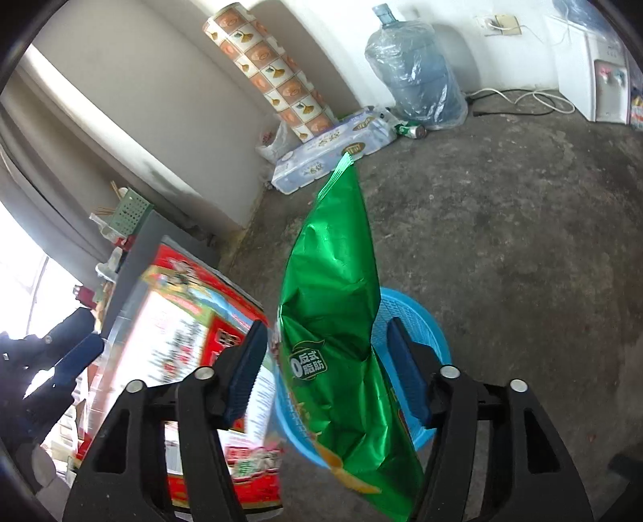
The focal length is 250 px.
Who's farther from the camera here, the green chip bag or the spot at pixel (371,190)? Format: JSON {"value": "spot at pixel (371,190)"}
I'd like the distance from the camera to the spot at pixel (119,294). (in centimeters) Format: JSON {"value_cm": 67.9}
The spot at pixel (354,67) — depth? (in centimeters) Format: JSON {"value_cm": 78.6}
